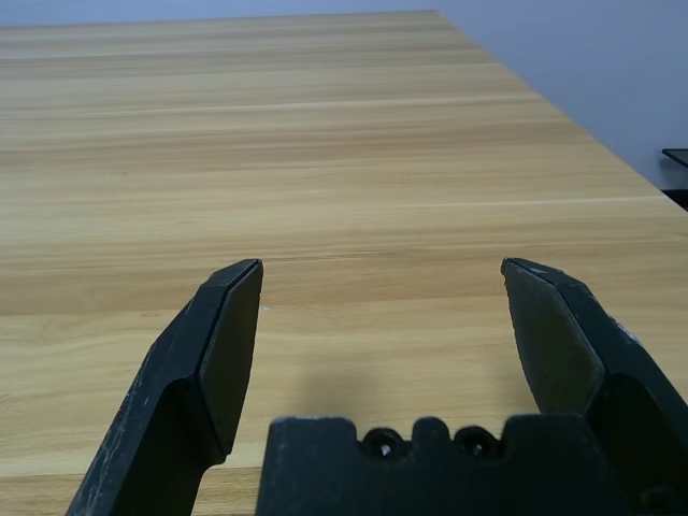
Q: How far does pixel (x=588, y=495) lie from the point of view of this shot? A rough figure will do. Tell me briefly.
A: 53 mm, roughly.
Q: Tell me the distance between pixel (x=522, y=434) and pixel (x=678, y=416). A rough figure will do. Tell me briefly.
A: ~30 mm
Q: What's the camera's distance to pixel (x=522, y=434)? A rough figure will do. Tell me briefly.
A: Approximately 60 mm.
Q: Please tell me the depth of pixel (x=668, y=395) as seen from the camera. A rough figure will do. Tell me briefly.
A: About 71 mm.
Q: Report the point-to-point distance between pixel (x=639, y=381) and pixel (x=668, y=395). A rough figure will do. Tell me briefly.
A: I get 4 mm.
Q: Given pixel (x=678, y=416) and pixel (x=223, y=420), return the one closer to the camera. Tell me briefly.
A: Pixel (x=678, y=416) is closer to the camera.
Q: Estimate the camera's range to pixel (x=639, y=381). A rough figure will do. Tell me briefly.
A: Looks like 74 mm.
